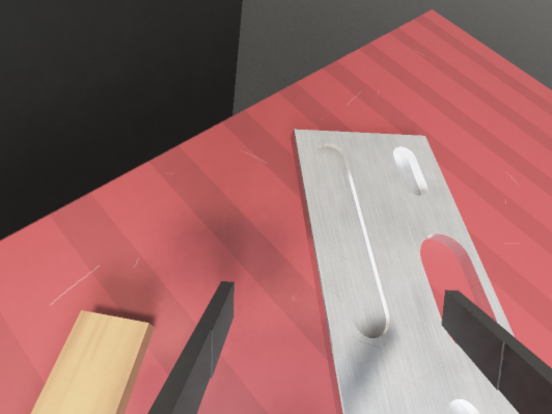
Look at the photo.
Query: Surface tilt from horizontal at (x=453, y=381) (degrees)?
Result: 0
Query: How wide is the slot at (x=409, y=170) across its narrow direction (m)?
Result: 0.019
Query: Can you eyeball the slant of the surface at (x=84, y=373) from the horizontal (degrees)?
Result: 0
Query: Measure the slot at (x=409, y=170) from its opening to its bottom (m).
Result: 0.008
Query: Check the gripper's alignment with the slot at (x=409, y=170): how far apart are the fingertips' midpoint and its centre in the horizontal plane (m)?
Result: 0.122
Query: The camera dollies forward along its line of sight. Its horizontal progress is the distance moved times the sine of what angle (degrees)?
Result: 29
